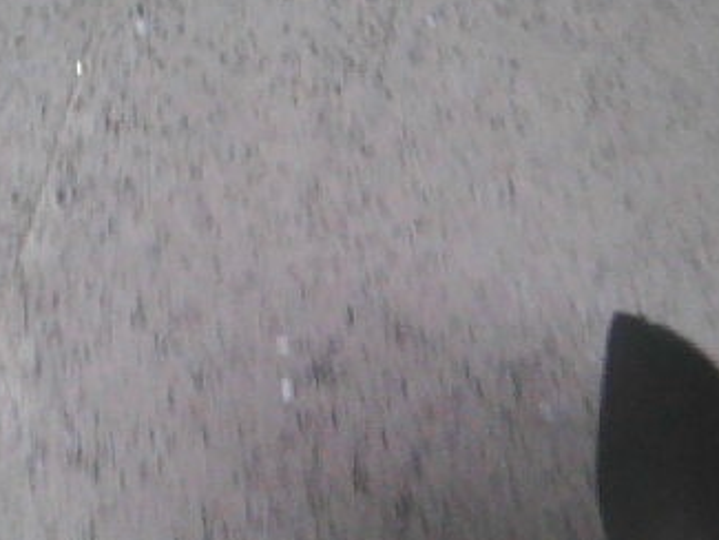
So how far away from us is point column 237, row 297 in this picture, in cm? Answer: Approx. 28cm
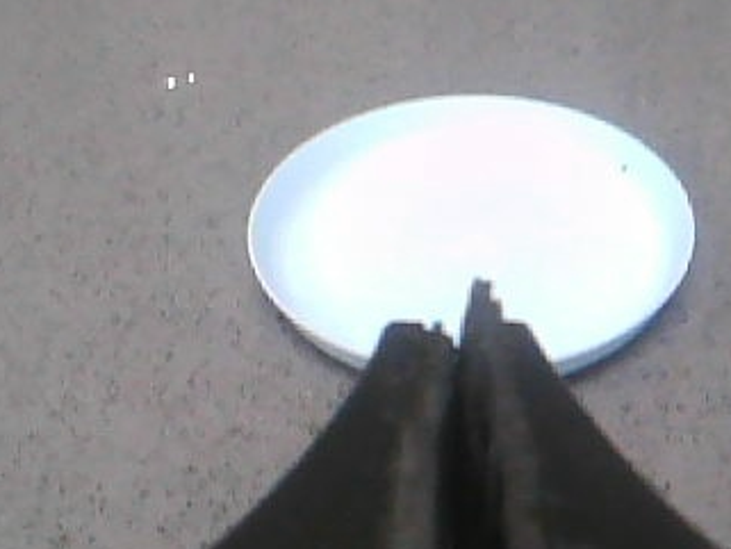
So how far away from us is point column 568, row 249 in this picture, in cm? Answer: Approx. 47cm
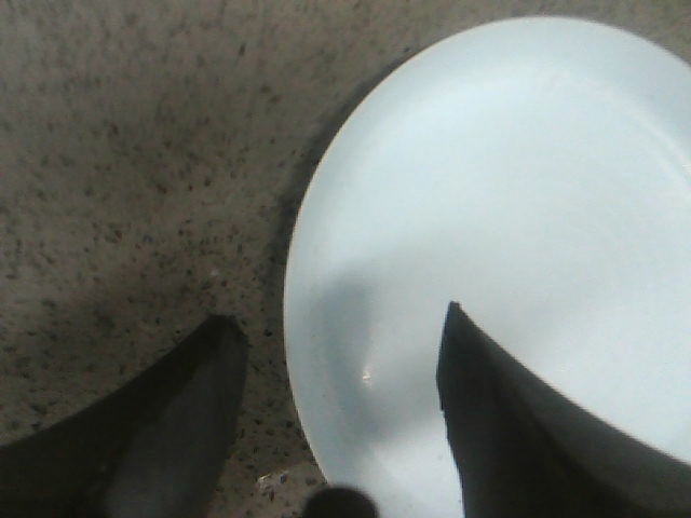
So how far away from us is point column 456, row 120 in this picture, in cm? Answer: Approx. 18cm
